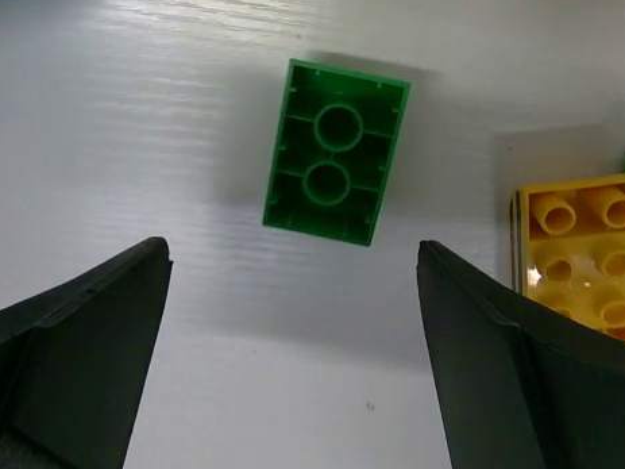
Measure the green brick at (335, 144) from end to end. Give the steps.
Physical size ≈ 4.6 cm
Endpoints: (317, 234), (351, 71)
Size in the image = √((351 - 317)² + (234 - 71)²) = 167 px
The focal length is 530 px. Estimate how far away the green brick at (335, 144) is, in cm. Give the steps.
Distance from the camera = focal length · physical size / size in the image = 530 · 4.6 / 167 = 14.6 cm
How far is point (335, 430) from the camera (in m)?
0.202
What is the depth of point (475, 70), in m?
0.153
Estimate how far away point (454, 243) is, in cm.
17.2
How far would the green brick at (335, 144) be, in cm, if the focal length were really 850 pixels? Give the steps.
Distance from the camera = focal length · physical size / size in the image = 850 · 4.6 / 167 = 23.4 cm
